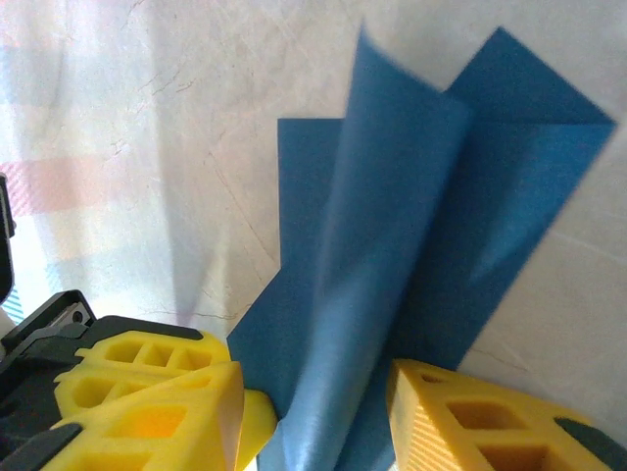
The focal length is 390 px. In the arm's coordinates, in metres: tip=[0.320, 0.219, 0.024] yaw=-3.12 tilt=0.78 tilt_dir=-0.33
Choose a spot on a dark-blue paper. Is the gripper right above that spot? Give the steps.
Dark-blue paper: at (421, 198)
Going straight down, the gripper lands at: (325, 375)
Gap right in the picture ≈ 0.023 m
Gap up in the picture ≈ 0.045 m
Picture right, in the arm's axes = (cos(yaw), sin(yaw)) = (cos(-3.12), sin(-3.12)) = (-1.000, -0.022)
Picture up, in the arm's axes = (-sin(yaw), cos(yaw)) = (0.022, -1.000)
Move = gap right × picture right + gap up × picture up = 0.023 × (-1.000, -0.022) + 0.045 × (0.022, -1.000) = (-0.022, -0.046) m
New position = tip + move = (0.320, 0.219) + (-0.022, -0.046) = (0.298, 0.173) m
Length of the move = √((-0.022)² + (-0.046)²) = 0.051 m
Lined up (within 0.02 m)? 0.051 ≥ 0.02, so no
